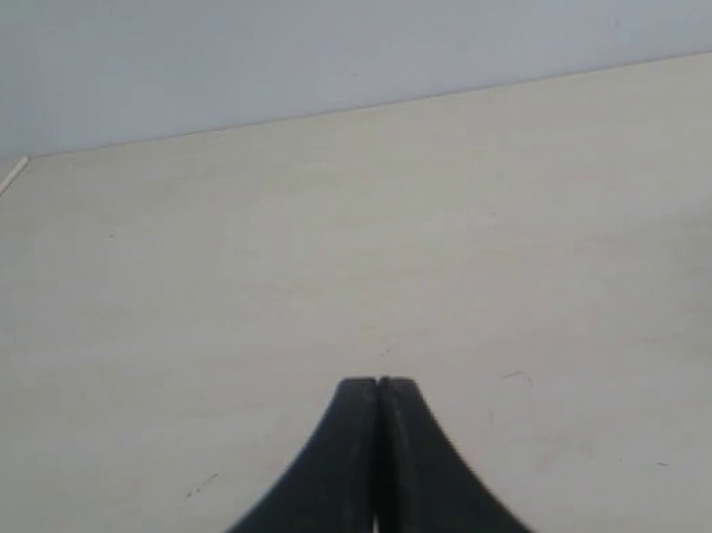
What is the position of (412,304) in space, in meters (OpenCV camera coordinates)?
(0.035, 0.023, 0.411)

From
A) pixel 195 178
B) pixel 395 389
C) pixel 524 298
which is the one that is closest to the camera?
pixel 395 389

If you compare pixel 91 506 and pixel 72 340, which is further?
pixel 72 340

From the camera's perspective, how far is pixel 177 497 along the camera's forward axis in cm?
33.0

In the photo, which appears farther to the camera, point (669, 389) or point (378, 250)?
point (378, 250)

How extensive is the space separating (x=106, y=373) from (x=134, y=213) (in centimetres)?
19.4

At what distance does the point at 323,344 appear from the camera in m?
0.397

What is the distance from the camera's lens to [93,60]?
0.636 m

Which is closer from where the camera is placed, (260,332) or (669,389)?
(669,389)

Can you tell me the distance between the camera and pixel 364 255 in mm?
462

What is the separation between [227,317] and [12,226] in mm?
271

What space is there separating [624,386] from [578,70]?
410 millimetres

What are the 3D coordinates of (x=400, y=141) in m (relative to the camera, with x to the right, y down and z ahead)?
(0.040, -0.113, 0.594)

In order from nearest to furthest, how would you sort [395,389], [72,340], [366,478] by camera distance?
[366,478]
[395,389]
[72,340]

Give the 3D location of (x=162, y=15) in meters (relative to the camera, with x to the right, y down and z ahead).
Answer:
(-0.175, -0.228, 0.608)

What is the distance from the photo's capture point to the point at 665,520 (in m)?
0.275

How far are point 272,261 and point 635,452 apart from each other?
0.887ft

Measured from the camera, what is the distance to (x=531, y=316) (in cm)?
38.5

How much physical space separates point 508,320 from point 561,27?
14.18 inches

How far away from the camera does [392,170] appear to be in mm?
553

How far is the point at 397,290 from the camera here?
1.393ft

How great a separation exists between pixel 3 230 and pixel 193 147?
7.17 inches

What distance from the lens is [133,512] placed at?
327mm
